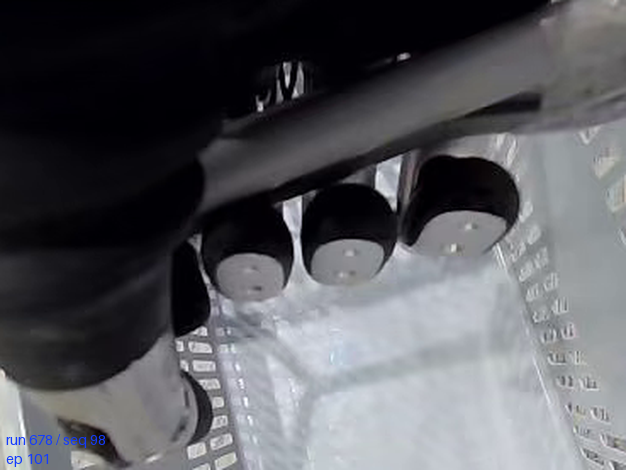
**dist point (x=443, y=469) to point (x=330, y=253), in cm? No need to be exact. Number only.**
27

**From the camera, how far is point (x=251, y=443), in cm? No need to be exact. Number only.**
34

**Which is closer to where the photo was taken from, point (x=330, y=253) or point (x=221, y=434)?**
point (x=330, y=253)

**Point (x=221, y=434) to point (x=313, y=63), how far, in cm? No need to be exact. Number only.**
31

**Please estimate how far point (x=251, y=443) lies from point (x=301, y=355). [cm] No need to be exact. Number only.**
7

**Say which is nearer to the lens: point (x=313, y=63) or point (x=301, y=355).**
point (x=313, y=63)

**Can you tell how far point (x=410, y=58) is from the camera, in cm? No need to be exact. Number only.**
7

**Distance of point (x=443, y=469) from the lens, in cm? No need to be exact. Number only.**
33

